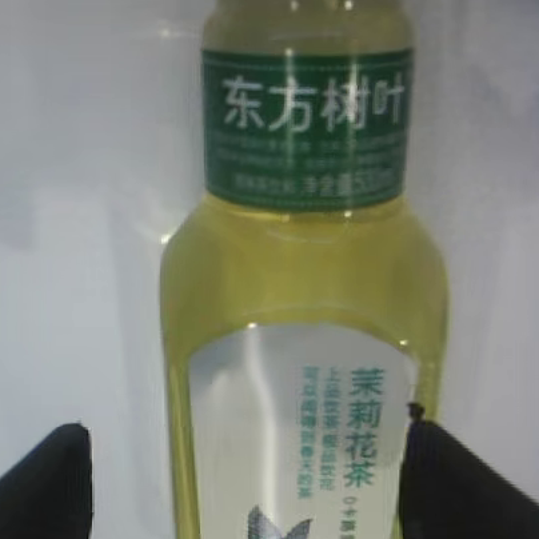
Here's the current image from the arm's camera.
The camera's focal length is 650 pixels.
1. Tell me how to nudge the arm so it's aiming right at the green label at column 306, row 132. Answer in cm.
right 1.0 / up 5.9
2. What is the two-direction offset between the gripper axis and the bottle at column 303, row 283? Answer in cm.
right 1.0 / up 3.2
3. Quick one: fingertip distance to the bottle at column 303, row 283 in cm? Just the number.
3.6
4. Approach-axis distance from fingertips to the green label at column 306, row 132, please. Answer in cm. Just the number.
1.6
